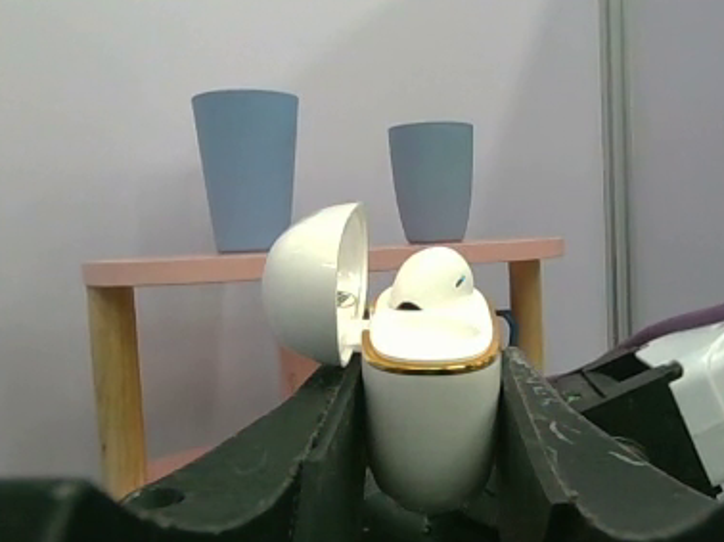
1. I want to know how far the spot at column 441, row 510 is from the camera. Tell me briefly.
The spot at column 441, row 510 sits 0.121 metres from the camera.
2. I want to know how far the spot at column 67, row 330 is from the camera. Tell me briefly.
The spot at column 67, row 330 sits 0.688 metres from the camera.
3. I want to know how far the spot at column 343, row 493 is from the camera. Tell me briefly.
The spot at column 343, row 493 sits 0.101 metres from the camera.
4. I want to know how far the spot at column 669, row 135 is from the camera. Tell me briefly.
The spot at column 669, row 135 sits 0.995 metres from the camera.
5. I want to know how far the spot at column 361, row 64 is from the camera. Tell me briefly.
The spot at column 361, row 64 sits 0.845 metres from the camera.
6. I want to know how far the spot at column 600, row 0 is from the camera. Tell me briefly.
The spot at column 600, row 0 sits 1.057 metres from the camera.
